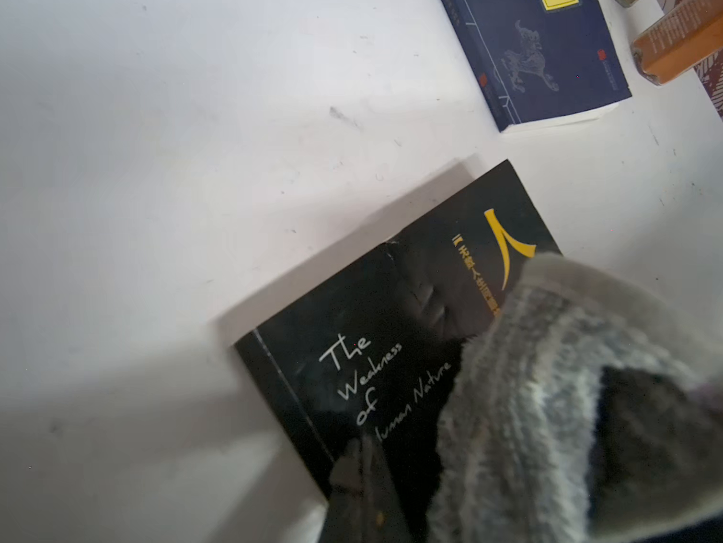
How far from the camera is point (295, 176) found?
12.5cm

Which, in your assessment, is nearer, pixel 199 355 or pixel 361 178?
pixel 199 355

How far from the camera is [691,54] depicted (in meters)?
0.31

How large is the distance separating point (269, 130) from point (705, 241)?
386mm

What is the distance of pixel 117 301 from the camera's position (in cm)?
9.0

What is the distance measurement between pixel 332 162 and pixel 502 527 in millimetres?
124

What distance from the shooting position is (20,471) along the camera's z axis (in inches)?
2.96

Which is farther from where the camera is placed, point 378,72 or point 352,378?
point 378,72

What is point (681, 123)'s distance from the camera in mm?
349

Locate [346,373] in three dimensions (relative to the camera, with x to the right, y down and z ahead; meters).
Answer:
(-0.005, 0.031, 0.105)

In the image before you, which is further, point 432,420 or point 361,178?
point 361,178

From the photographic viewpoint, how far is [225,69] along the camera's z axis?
0.404 ft

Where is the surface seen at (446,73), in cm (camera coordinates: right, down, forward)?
(4.9, -10.7, 18.7)

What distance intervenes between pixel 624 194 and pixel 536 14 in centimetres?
14.0

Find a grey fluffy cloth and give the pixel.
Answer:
(572, 411)

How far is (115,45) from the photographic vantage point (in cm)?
10.7

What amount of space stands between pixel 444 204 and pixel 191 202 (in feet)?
0.32

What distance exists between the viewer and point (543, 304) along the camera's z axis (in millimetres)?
76
